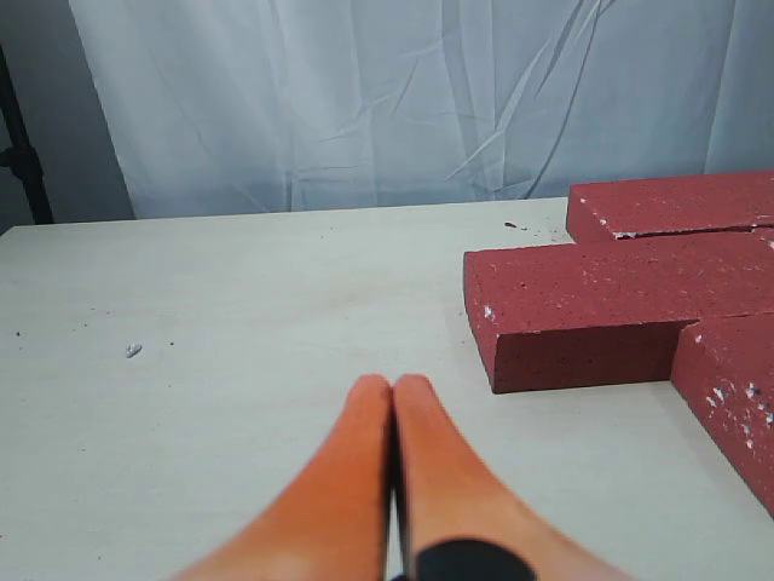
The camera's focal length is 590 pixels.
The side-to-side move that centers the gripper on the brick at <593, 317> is 136 millimeters right.
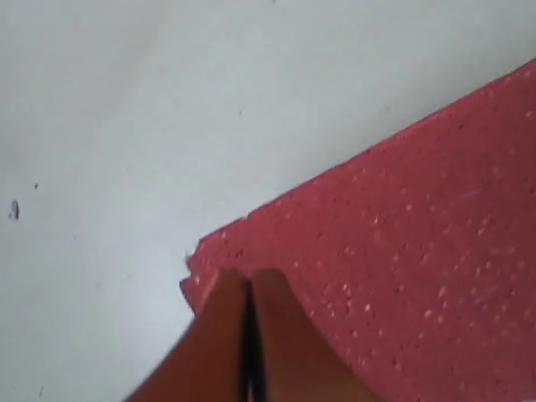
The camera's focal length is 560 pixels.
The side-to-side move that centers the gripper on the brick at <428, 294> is 75 millimeters right.
